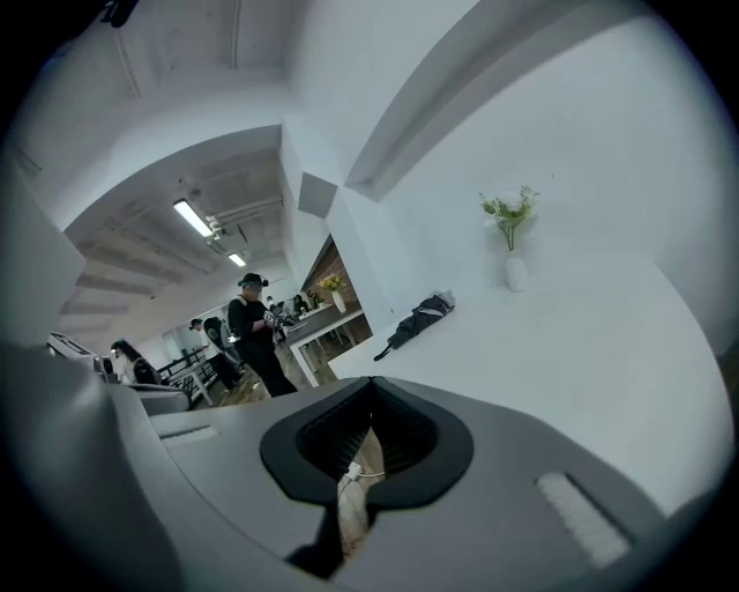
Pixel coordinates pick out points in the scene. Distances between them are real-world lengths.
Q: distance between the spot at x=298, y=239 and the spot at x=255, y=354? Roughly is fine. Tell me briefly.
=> It comes to 2.0m.
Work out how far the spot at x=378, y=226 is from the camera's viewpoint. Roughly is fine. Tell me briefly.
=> Its depth is about 0.9m.
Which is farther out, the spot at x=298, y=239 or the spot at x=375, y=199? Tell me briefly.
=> The spot at x=298, y=239 is further away.
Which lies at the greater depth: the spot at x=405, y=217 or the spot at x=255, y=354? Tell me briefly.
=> the spot at x=255, y=354
